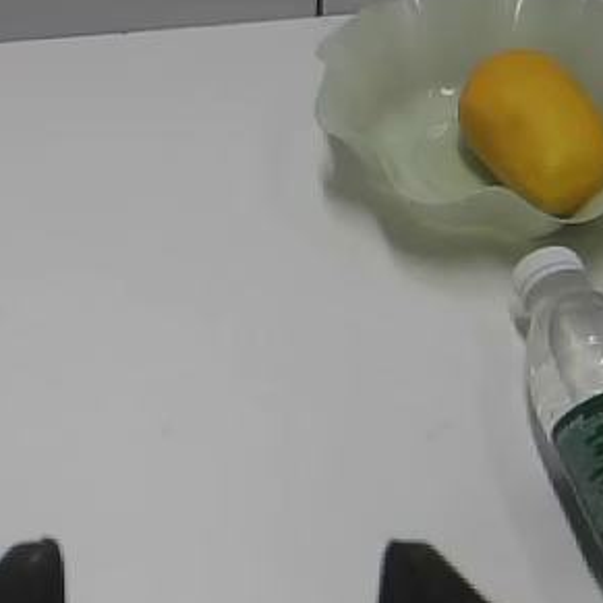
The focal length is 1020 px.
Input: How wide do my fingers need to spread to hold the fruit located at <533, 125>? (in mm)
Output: 64 mm
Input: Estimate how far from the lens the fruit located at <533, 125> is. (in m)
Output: 0.523 m
